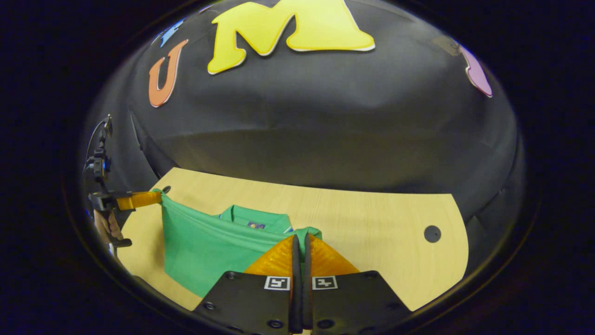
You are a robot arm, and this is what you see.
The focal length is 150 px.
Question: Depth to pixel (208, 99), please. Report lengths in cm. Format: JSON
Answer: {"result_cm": 26.7}

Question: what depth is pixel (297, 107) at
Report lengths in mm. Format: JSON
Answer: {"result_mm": 247}

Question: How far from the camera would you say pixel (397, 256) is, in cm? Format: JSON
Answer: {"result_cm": 18.9}

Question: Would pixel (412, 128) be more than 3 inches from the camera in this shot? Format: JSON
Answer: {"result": true}

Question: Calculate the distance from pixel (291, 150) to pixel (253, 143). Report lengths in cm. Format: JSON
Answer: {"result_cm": 9.1}

